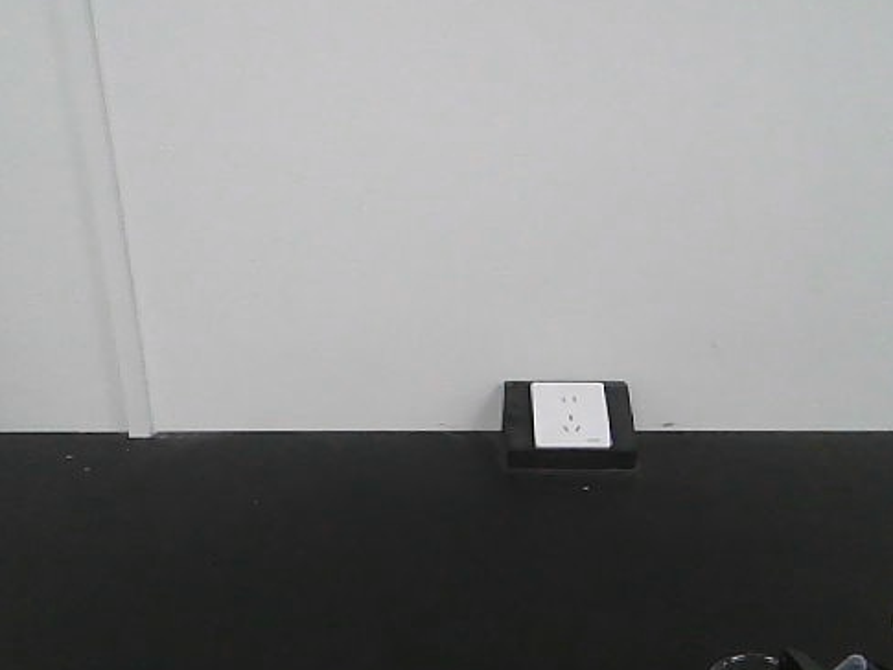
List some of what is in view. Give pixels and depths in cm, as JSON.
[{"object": "black socket mounting box", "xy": [545, 424], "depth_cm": 102.6}]
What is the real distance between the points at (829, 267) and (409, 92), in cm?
51.3
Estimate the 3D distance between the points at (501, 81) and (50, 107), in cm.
47.2
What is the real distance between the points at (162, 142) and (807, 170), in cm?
69.6
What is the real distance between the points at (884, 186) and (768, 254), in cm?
13.8
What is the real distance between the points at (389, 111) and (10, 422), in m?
0.598
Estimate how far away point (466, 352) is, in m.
1.067
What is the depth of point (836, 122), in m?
0.963
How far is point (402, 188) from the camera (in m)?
0.982
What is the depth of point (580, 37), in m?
0.922
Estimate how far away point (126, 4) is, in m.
0.905
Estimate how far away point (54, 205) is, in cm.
99.4
